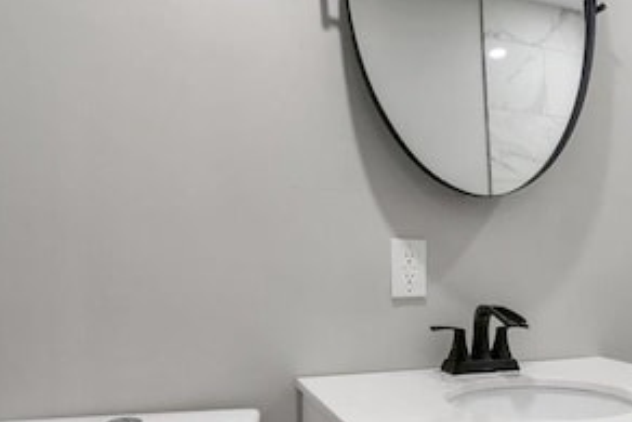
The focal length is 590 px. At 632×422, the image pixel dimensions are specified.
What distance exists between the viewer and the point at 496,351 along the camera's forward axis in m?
1.16

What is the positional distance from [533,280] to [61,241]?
0.95 meters

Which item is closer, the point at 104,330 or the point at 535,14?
the point at 104,330

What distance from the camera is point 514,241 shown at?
4.15 feet

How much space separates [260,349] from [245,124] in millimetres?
427

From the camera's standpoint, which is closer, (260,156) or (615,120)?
(260,156)

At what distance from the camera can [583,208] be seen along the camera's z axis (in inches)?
51.9

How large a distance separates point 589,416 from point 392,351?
1.32 ft

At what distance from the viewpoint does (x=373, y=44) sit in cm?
118

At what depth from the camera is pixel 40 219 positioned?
41.1 inches

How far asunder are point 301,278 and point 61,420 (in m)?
0.47

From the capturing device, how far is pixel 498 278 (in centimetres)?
125

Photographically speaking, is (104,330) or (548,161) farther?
(548,161)

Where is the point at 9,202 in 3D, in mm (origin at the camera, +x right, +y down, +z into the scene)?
(-504, -10, 1036)

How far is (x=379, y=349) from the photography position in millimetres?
1173

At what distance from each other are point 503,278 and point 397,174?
0.33 m

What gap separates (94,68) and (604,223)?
1.13m

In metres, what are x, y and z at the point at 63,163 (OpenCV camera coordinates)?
(-0.42, -0.08, 1.06)

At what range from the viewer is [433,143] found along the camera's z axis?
1.20 meters

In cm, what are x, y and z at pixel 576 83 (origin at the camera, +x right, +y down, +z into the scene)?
(59, -28, 129)

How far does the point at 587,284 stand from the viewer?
131 centimetres
